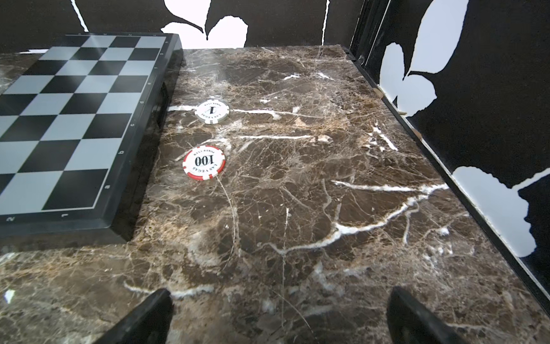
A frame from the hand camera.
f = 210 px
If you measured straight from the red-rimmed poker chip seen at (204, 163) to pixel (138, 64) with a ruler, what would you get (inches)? ~5.6 in
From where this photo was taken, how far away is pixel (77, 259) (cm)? Roughly 14.8 cm.
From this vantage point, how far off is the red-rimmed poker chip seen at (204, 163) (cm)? Roughly 20.4 cm.
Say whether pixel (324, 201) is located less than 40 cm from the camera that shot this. yes
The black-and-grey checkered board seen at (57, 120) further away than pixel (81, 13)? no
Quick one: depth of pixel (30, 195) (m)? Around 0.141 m.
